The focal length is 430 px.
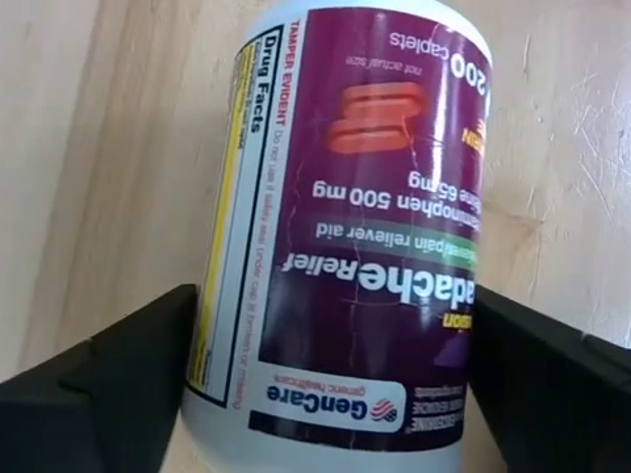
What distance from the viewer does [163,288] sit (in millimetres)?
148

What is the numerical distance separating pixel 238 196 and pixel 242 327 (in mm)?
25

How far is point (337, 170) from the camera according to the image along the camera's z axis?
0.077 m

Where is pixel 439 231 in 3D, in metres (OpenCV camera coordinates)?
(0.023, -0.001, 0.080)

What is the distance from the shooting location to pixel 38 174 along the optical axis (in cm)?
14.4

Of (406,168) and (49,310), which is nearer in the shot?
(406,168)

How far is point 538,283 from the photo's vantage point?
0.161 meters

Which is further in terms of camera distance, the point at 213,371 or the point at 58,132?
the point at 58,132

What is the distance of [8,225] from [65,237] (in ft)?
0.062

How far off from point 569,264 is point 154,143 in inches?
6.27

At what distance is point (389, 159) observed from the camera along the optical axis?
7.7cm

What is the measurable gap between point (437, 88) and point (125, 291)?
0.120 m

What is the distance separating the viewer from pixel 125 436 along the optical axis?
0.066 m

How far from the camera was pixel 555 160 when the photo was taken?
6.43 inches

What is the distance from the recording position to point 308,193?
77 millimetres

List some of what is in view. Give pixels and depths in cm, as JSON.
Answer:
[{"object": "white pill bottle", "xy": [333, 225], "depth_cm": 7.5}]

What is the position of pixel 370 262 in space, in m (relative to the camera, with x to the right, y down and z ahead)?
(0.009, 0.004, 0.075)

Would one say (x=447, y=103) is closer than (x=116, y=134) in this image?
Yes
